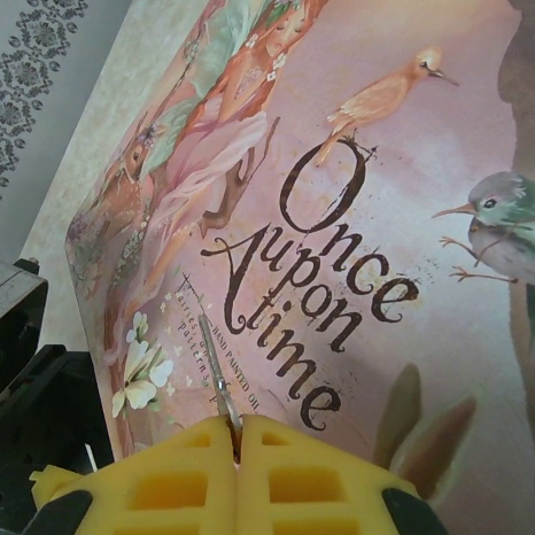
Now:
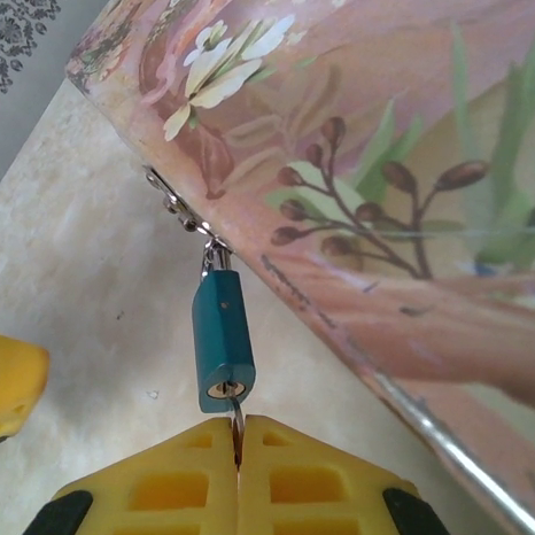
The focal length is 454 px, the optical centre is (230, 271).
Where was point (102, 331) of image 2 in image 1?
hidden
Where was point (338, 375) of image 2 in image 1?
hidden
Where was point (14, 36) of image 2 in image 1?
[31, 78]
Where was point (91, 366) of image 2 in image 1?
hidden
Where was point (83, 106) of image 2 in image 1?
[95, 161]
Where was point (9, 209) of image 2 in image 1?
[44, 255]
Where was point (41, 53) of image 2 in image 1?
[58, 89]
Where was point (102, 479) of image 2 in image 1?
on the gripper
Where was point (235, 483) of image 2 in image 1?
on the gripper
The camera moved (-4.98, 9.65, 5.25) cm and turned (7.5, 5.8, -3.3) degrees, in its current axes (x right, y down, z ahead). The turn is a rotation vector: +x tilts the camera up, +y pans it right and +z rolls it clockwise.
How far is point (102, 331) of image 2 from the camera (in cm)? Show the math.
In image 1: hidden, so can't triangulate
Estimated depth ≈ 23.7 cm
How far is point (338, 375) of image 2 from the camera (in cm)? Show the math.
In image 1: hidden, so can't triangulate
Estimated depth ≈ 13.9 cm
